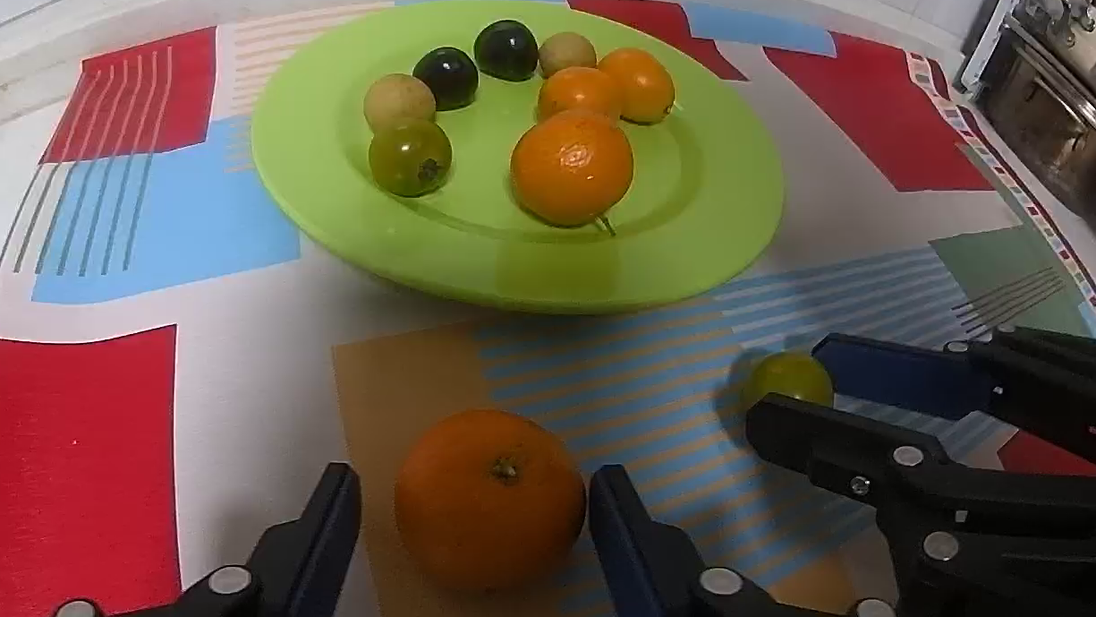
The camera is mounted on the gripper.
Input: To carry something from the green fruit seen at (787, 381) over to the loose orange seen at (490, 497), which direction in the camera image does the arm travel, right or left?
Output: left
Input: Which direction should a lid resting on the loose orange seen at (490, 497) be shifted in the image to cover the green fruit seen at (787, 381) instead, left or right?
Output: right
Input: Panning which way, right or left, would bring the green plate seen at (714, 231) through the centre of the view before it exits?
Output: right
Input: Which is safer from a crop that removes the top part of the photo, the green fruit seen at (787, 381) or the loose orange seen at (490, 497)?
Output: the loose orange
